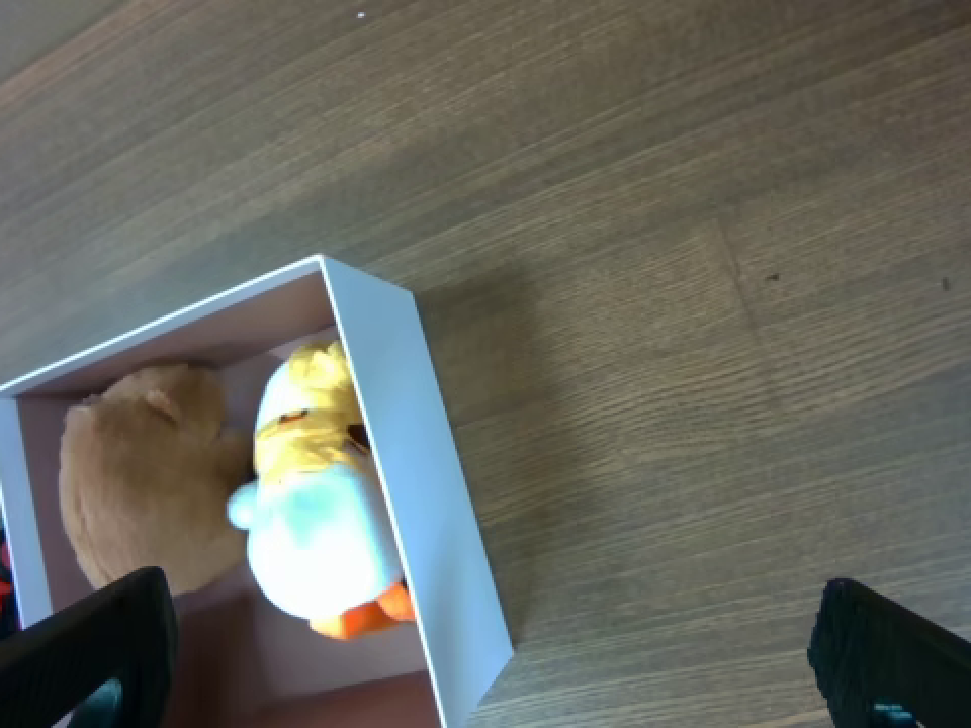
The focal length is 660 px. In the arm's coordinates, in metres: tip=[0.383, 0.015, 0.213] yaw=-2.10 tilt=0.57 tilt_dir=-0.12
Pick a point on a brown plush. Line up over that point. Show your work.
Brown plush: at (154, 462)
Where the gripper would land: (625, 475)
Offset right in the picture ≈ -0.199 m
Offset up in the picture ≈ 0.006 m
Picture right, in the arm's axes = (cos(yaw), sin(yaw)) = (cos(-2.10), sin(-2.10)) = (-0.505, -0.863)
Picture up, in the arm's axes = (-sin(yaw), cos(yaw)) = (0.863, -0.505)
Move = offset right * picture right + offset up * picture up = -0.199 * (-0.505, -0.863) + 0.006 * (0.863, -0.505) = (0.106, 0.169) m
Target = tip + move = (0.383, 0.015) + (0.106, 0.169) = (0.489, 0.184) m
Length of the move = sqrt(0.106^2 + 0.169^2) = 0.199 m
Lined up before moving (within 0.02 m)? 0.199 >= 0.02, so no
